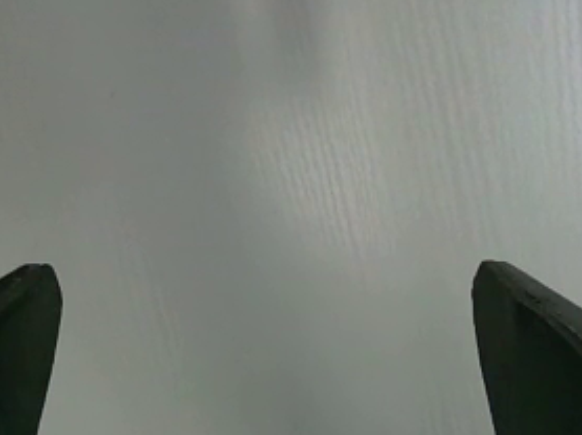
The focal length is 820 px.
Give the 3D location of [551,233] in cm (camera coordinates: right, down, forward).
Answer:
(10.6, 0.6, 33.7)

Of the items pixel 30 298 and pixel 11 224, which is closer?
pixel 30 298

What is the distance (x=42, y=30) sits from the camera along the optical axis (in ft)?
0.957

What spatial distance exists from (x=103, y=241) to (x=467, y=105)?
5.95 inches

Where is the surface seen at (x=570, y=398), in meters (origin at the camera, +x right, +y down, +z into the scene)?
(0.035, 0.022, 0.104)

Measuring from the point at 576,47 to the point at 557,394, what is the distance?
0.235 m

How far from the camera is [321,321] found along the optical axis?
0.340m

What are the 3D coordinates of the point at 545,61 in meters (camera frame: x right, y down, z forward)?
(0.097, -0.060, 0.314)

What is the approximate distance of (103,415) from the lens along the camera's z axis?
0.345 m

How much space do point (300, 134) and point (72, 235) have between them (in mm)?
97

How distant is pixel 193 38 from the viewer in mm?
298

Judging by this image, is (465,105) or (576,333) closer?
(576,333)

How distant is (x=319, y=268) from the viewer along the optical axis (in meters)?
0.332

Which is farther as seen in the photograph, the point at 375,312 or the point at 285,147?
the point at 375,312

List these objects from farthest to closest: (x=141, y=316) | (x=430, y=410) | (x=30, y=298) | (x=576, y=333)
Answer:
(x=430, y=410), (x=141, y=316), (x=30, y=298), (x=576, y=333)

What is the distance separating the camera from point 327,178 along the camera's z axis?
12.61 inches

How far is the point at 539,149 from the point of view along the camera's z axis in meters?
0.325

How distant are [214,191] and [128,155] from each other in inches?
1.41

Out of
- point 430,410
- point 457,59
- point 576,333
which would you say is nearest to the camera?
point 576,333

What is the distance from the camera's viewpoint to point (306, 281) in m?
0.334

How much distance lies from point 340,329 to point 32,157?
0.142 metres

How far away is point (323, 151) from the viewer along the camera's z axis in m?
0.317

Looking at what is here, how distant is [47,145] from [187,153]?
0.053 meters
